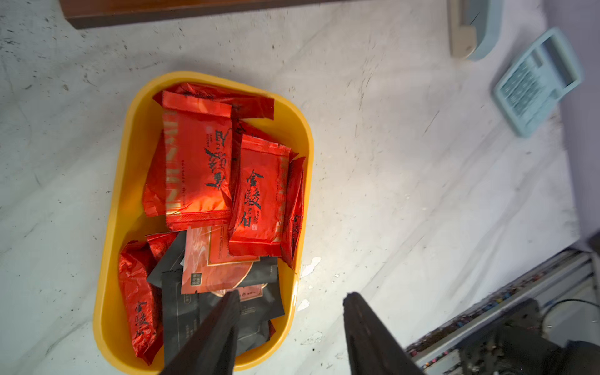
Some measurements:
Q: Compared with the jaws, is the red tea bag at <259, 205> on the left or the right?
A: Left.
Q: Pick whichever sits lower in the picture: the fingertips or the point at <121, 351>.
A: The point at <121, 351> is lower in the picture.
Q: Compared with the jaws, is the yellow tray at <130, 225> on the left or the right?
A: Left.
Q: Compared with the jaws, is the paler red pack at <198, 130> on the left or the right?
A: Left.
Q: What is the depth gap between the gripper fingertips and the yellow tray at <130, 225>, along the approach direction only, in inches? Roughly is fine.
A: 3 inches.
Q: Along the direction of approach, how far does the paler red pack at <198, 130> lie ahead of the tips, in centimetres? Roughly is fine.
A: 12 centimetres.
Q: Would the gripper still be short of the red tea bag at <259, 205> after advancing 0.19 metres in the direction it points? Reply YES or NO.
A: NO.
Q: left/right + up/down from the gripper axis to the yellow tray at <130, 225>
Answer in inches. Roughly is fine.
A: 6 inches left, 1 inch down.
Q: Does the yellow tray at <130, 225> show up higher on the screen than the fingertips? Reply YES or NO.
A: YES.
